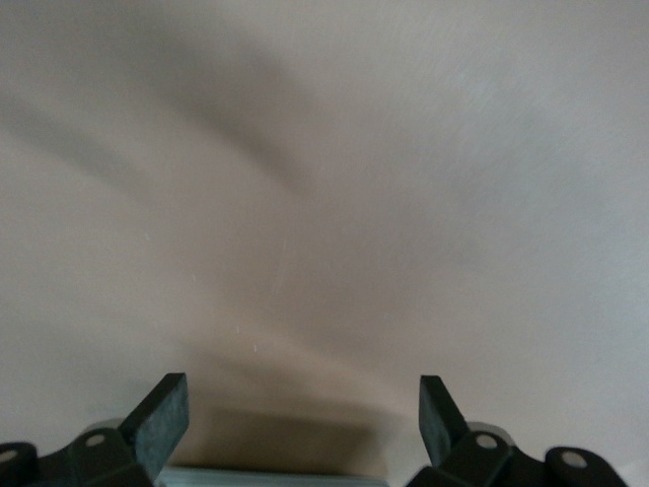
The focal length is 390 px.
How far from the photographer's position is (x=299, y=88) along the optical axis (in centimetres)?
20.1

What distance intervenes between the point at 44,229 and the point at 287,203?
0.15m

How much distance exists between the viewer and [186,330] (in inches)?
12.00

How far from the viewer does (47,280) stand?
26.7 centimetres

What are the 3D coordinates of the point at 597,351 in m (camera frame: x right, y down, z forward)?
(0.242, 0.093, 0.349)

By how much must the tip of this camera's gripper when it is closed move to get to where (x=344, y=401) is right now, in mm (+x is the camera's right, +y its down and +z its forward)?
(26, 85, 212)

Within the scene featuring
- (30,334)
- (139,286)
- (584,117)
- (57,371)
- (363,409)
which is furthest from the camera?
(363,409)

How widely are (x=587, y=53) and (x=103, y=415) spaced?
46.2 centimetres

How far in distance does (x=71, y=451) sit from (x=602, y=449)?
0.57 m

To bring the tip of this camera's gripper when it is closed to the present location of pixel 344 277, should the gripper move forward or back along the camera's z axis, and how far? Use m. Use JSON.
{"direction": "forward", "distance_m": 0.116}

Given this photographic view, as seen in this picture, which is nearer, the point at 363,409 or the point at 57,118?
the point at 57,118

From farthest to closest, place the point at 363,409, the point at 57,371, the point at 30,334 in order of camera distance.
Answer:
the point at 363,409 > the point at 57,371 > the point at 30,334

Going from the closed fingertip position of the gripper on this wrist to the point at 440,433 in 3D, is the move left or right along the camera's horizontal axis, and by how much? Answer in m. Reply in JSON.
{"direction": "right", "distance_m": 0.045}

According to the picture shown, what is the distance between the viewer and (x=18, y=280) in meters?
0.27

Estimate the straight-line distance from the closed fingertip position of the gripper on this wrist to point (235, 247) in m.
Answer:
0.12

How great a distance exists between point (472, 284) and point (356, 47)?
18.5 cm

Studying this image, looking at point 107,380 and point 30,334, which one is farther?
point 107,380

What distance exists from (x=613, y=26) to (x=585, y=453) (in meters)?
0.20

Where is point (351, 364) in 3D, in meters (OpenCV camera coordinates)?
(0.021, 0.102, 0.343)

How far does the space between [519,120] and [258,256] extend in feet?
0.58

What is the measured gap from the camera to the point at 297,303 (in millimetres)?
294

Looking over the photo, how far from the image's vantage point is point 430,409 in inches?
5.28

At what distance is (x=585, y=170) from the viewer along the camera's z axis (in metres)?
0.24

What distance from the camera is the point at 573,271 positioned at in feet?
0.94

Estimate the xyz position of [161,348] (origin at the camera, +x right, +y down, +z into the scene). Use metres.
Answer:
(-0.134, 0.081, 0.316)

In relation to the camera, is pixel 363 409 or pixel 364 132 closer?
pixel 364 132

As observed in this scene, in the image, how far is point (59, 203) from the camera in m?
0.23
